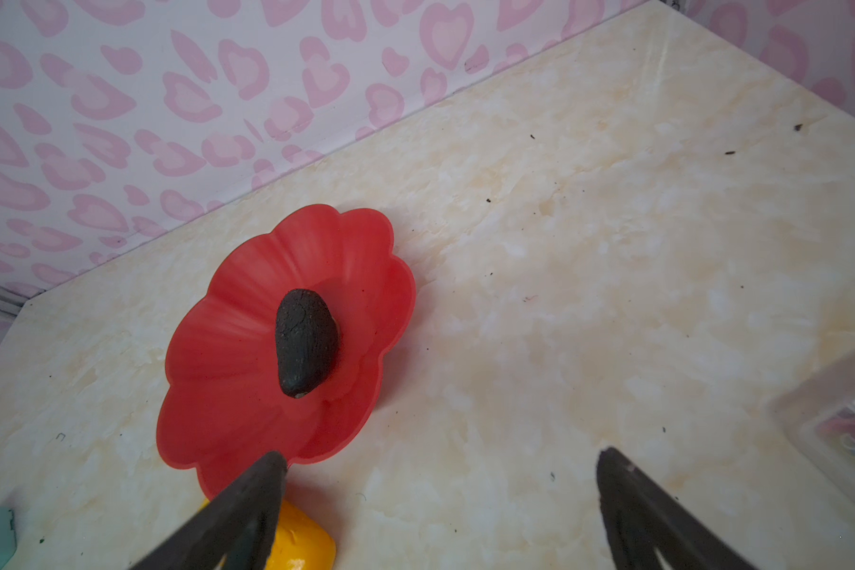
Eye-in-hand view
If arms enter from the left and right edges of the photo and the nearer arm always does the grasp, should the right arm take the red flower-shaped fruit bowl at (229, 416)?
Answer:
No
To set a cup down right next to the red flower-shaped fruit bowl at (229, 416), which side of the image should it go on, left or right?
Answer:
Left
